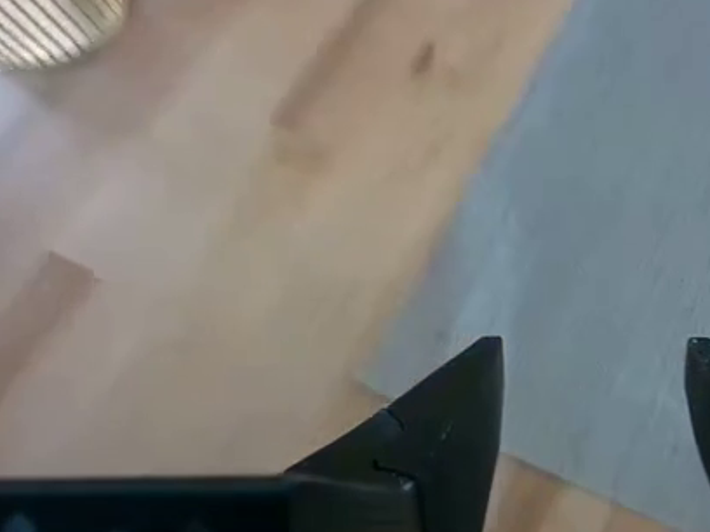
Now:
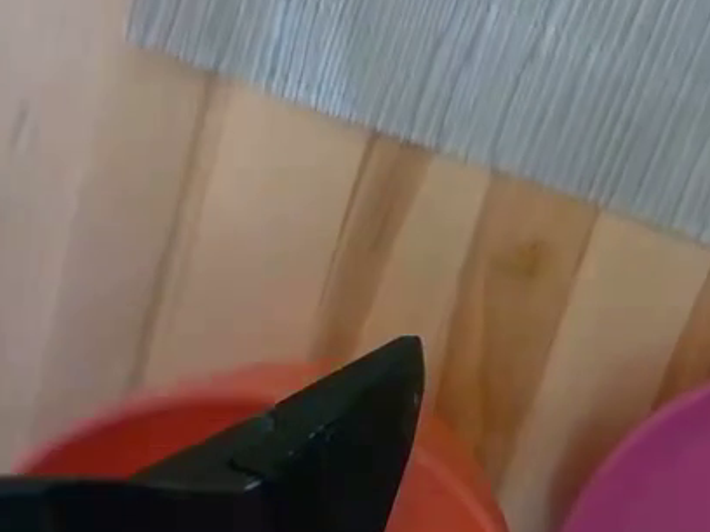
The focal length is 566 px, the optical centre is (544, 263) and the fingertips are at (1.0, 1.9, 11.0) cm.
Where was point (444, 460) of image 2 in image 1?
out of view
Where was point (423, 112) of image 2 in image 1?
[562, 449]
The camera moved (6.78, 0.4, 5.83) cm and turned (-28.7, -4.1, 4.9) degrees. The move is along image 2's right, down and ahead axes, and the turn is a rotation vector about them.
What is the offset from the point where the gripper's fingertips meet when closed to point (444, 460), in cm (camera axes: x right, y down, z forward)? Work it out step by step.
Match in image 1: out of view, so can't triangulate
Depth ~ 17.1 cm
Right of the camera = (x - centre x) * depth / focal length = (444 - 544) * 17.1 / 566 = -3.0 cm
Down from the camera = (y - centre y) * depth / focal length = (460 - 263) * 17.1 / 566 = 6.0 cm
Offset = (right, down, depth) - fingertips = (-3.0, 6.0, 17.1) - (1.0, 1.9, 11.0) = (-4.0, 4.1, 6.1) cm
Between the fingers? no
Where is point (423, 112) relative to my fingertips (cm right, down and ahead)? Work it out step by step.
Match in image 1: (562, 449)
Lens distortion: small
Corrected for the turn = (562, 449) rotated by (28.7, 4.1, -4.9) degrees = (606, 155)
Parallax in x = 606 - 423 = 183 px
Pixels from centre = 606 - 544 = 62 px
Depth = (focal length * move right - pixels from centre * move ahead) / parallax = (566 * 6.78 - 62 * 5.83) / 183 = (3837.48 - 361.46) / 183 = 3476.02 / 183 = 19.0 cm
Right of the camera = (x - centre x) * depth / focal length = (423 - 544) * 19.0 / 566 = -4.1 cm
Down from the camera = (y - centre y) * depth / focal length = (112 - 263) * 19.0 / 566 = -5.1 cm
Offset = (right, down, depth) - fingertips = (-4.1, -5.1, 19.0) - (1.0, 1.9, 11.0) = (-5.1, -7.0, 8.0) cm
Between the fingers? no
